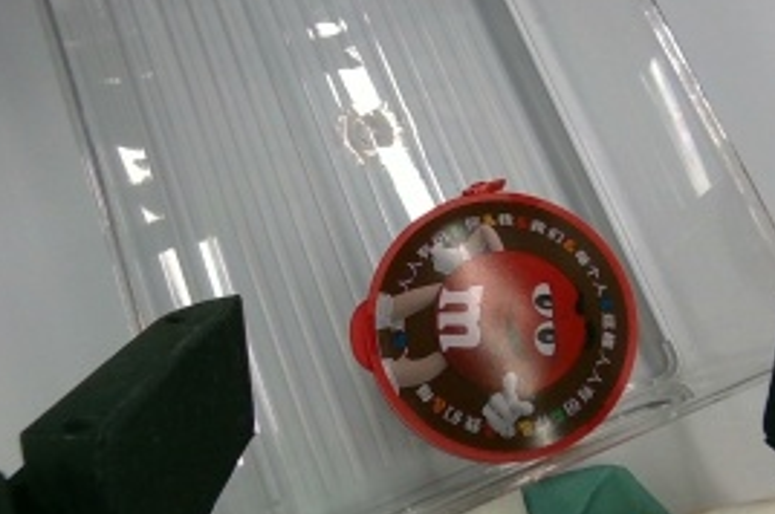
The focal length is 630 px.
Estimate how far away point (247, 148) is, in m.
0.232
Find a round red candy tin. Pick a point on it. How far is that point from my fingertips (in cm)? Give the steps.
Where the fingertips would meet: pixel (505, 322), depth ≈ 11.2 cm
Round red candy tin: pixel (493, 321), depth ≈ 14.3 cm
Ahead = object depth − fingertip depth = 14.3 − 11.2 = 3.1 cm
Right of the fingertips ≈ 0.0 cm
Down from the fingertips ≈ 0.2 cm
Distance = √(ahead² + right² + down²) = √(3.1² + 0.0² + 0.2²) = 3.1 cm
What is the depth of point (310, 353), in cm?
21.5
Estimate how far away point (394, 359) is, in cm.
14.1
